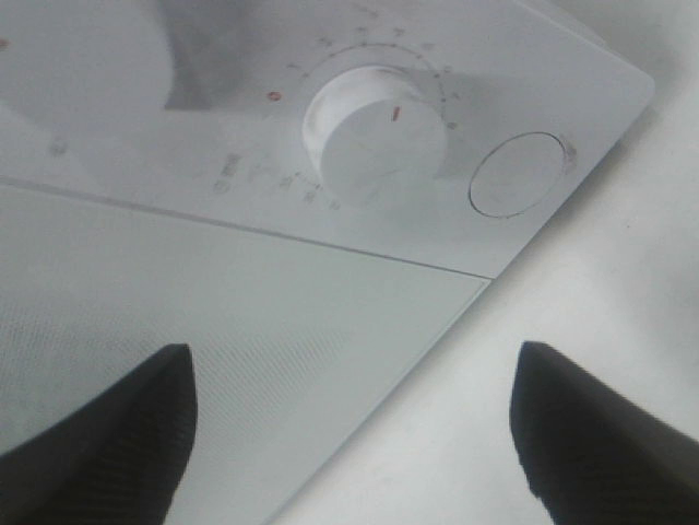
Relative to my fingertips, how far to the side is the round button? 58 millimetres to the right
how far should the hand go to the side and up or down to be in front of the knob 5 millimetres to the right / 48 millimetres up
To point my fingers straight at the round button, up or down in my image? Up
